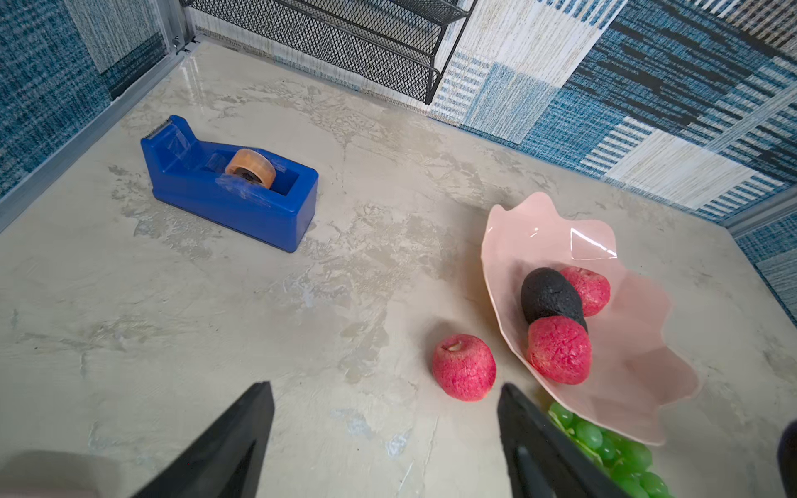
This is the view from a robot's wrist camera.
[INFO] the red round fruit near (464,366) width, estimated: 5.4 centimeters
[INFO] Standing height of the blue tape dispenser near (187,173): 6.7 centimeters
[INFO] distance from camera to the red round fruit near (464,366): 23.3 centimeters
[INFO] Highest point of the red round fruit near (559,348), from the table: 8.0 centimeters
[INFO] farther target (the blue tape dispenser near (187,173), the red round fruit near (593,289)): the red round fruit
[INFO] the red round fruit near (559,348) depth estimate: 24.4 centimeters
